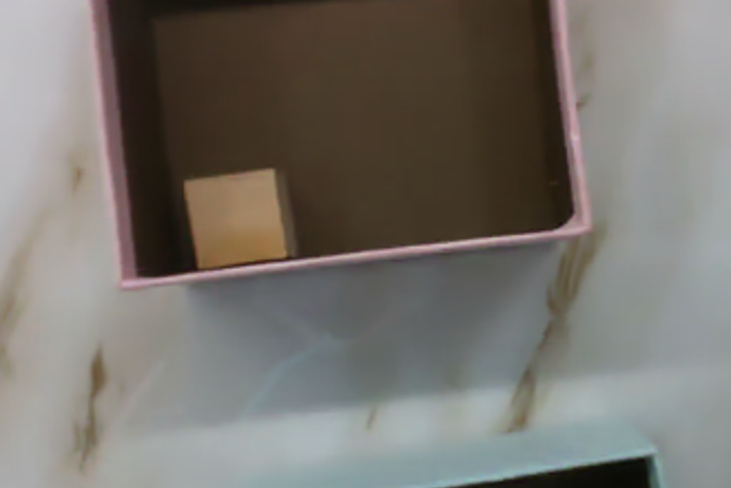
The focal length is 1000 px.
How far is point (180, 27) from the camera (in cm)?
36.7
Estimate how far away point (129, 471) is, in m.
0.368
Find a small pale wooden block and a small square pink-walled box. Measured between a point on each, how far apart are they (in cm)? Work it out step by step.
Small pale wooden block: at (238, 202), depth: about 34.0 cm
Small square pink-walled box: at (331, 12), depth: about 36.9 cm
Difference across the image: about 7.7 cm
Depth difference = 36.9 - 34.0 = 2.9 cm
Total distance = sqrt(difference across the image^2 + depth difference^2) = sqrt(7.7^2 + 2.9^2) = 8.2 cm
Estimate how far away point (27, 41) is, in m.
0.367
